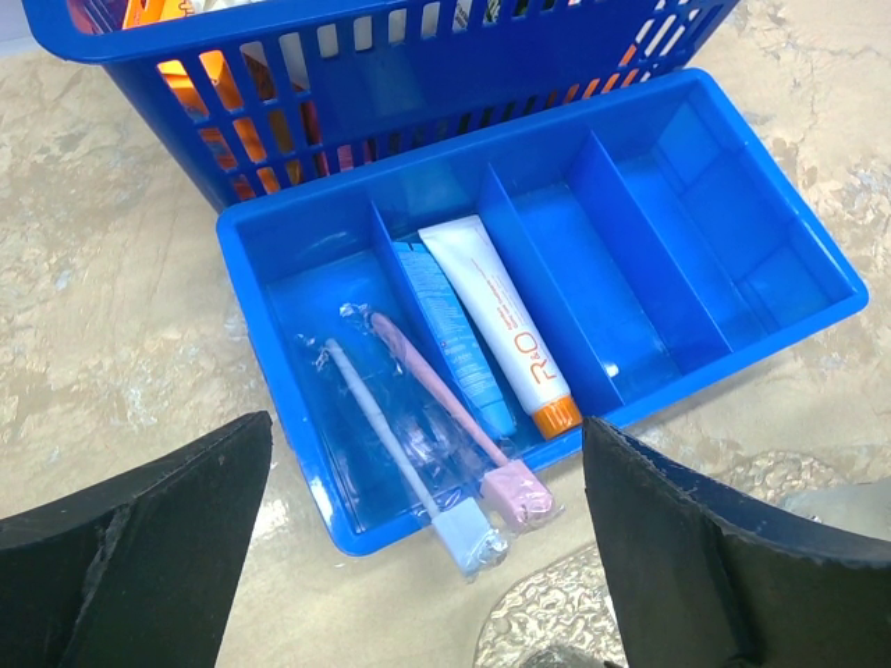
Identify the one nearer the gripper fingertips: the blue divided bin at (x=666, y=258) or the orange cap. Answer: The orange cap
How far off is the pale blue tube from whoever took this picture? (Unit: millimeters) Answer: 357 mm
